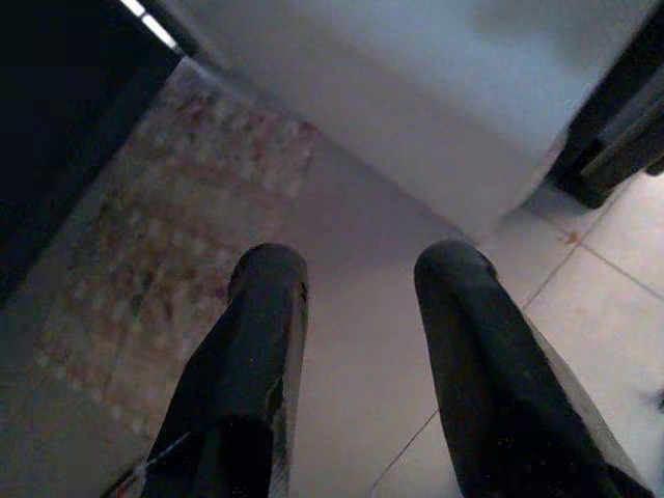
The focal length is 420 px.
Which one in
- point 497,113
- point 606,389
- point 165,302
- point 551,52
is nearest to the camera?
point 551,52

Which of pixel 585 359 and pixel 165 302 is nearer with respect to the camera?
pixel 585 359

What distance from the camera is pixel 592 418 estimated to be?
58 millimetres

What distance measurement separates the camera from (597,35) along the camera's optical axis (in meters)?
0.145

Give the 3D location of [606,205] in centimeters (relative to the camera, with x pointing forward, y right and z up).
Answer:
(58.4, 38.4, 5.9)

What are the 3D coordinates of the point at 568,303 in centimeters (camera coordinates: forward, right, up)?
(58.1, 32.7, -7.8)

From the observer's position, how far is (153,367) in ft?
2.390

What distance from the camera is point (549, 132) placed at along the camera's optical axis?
0.211m

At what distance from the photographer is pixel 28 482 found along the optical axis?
777 mm

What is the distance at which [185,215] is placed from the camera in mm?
761

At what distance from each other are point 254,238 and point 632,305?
570mm

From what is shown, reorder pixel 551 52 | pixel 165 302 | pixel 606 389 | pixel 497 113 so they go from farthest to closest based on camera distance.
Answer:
pixel 165 302, pixel 606 389, pixel 497 113, pixel 551 52

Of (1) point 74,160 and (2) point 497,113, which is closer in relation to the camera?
(2) point 497,113

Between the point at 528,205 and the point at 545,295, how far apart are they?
0.130 metres

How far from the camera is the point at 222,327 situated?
0.068 metres

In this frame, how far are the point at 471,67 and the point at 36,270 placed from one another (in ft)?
3.026

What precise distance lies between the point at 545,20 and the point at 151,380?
0.765m

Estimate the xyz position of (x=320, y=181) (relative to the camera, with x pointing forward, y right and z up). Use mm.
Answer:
(702, -24, 112)

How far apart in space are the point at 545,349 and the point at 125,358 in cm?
81.7

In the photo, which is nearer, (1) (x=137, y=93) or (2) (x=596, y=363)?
(2) (x=596, y=363)

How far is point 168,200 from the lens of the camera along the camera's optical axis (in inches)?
30.59

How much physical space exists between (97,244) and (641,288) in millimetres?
913

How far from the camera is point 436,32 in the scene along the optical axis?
0.202 metres
